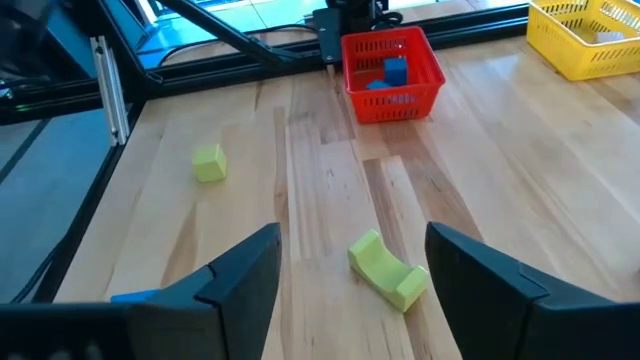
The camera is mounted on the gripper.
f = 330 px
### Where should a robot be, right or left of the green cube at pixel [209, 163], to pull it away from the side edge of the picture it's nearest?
Right

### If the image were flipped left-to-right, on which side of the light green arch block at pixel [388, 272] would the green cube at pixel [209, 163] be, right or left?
Right

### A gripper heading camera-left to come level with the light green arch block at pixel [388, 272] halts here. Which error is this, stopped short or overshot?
Overshot

